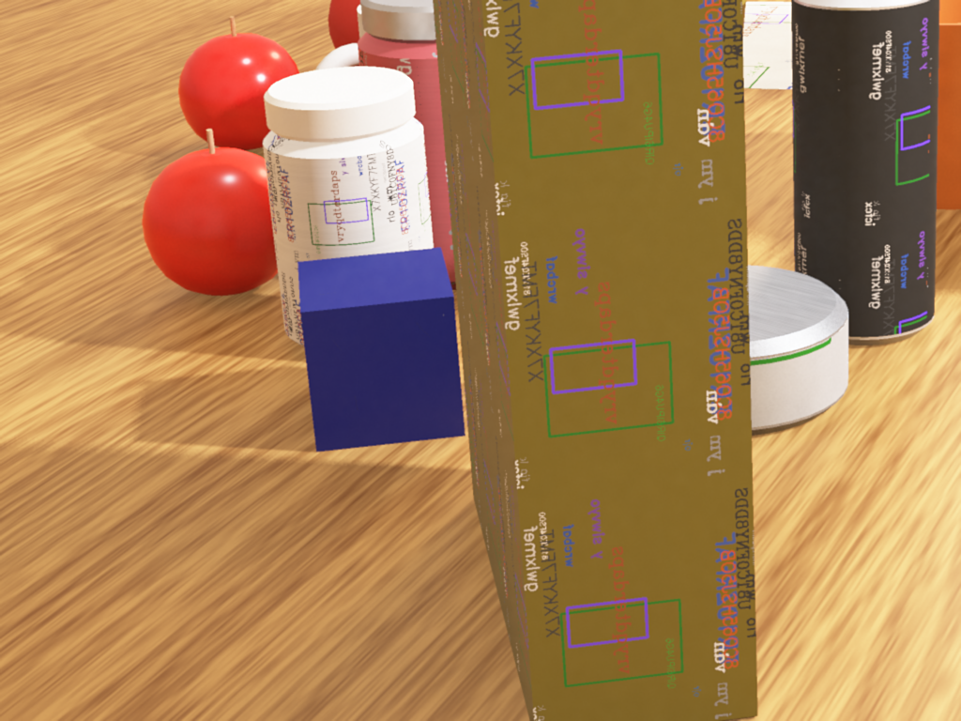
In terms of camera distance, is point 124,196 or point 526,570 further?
point 124,196

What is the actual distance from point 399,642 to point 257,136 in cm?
51.5

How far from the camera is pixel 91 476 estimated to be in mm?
690

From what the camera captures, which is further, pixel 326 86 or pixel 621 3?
pixel 326 86

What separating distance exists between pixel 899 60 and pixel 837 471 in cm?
15.5

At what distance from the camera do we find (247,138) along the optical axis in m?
1.035

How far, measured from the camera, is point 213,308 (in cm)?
83.7

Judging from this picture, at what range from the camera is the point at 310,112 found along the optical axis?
0.733 metres

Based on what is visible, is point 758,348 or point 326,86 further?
point 326,86

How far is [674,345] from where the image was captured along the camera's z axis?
47.8 centimetres

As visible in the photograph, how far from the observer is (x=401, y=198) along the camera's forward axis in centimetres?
75.1

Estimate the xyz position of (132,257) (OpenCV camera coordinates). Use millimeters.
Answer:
(-159, -47, 906)

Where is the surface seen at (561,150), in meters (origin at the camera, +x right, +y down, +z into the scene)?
(0.019, -0.048, 0.456)

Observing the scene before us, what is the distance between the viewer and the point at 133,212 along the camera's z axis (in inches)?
38.19

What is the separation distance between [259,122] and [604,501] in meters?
0.579

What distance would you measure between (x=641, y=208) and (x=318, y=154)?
29.4 cm

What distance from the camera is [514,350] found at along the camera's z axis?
47.4 centimetres
